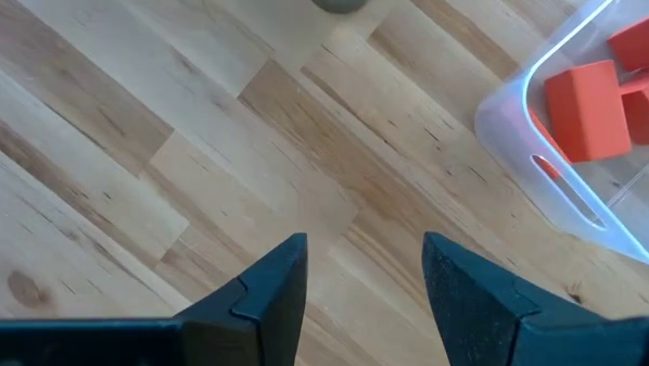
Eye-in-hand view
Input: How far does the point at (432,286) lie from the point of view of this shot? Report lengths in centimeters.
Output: Approximately 9.6 centimeters.
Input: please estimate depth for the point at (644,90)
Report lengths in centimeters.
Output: Around 22.0 centimeters.
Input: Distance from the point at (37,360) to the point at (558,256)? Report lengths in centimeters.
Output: Close to 30.3 centimeters.
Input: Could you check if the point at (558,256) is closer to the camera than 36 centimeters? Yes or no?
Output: Yes
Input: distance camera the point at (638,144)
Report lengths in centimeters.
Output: It's about 25.5 centimeters away.
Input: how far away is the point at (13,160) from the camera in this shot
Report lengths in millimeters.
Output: Estimated at 253 millimeters.
